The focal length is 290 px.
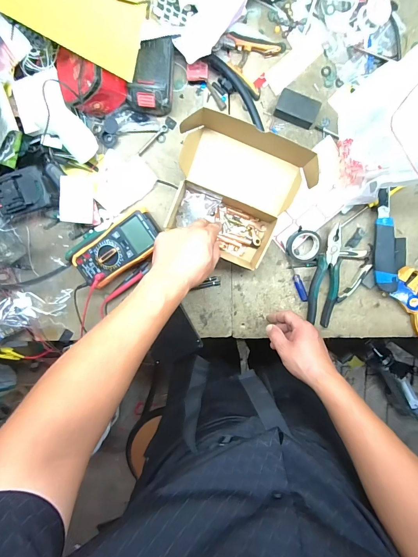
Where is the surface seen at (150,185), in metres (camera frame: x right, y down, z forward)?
(-0.112, -0.179, 0.553)

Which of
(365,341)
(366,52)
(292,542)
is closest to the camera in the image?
(292,542)

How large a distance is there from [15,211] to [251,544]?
0.583 meters

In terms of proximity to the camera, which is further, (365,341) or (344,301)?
(365,341)

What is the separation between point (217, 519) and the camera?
25.1cm

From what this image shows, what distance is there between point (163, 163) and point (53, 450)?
0.482 m

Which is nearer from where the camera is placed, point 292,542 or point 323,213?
point 292,542

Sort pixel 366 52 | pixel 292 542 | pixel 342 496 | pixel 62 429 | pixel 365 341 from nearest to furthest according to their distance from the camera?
pixel 292 542
pixel 62 429
pixel 342 496
pixel 366 52
pixel 365 341

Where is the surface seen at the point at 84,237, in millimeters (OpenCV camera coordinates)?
(-240, -79, 557)

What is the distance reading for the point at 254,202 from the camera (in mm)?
507

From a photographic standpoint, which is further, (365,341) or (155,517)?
(365,341)

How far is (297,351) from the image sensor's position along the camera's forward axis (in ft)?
1.505

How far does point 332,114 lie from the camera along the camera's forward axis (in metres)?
0.520

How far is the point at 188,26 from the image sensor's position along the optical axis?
465 millimetres

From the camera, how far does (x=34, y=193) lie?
0.514 m

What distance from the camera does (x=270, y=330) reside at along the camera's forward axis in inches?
20.42

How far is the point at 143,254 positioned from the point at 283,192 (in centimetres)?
27.5

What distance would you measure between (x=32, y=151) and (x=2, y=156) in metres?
0.067

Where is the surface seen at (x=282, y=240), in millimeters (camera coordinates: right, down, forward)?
(143, -75, 559)

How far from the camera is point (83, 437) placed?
27.6 cm

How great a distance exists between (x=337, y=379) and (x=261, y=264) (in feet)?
0.820

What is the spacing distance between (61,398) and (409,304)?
603mm

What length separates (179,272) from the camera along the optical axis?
40.4 cm
